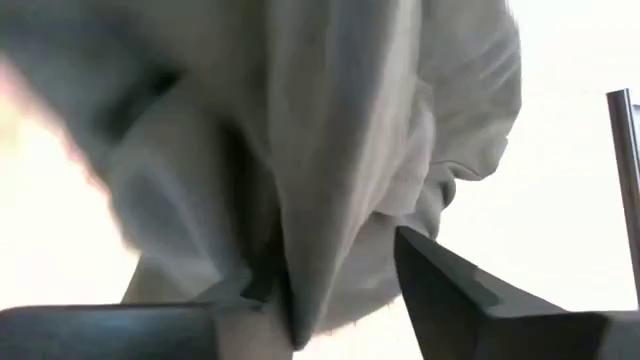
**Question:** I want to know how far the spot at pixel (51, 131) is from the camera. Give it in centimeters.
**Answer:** Around 20.9 cm

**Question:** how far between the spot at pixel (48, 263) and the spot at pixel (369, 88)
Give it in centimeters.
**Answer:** Around 23.2 cm

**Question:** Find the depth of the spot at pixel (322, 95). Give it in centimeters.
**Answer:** Around 7.6 cm

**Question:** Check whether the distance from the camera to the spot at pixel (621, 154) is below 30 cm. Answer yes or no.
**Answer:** No

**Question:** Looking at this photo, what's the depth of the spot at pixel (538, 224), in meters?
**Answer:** Around 0.388 m

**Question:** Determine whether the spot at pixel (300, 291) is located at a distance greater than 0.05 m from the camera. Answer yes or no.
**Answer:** Yes

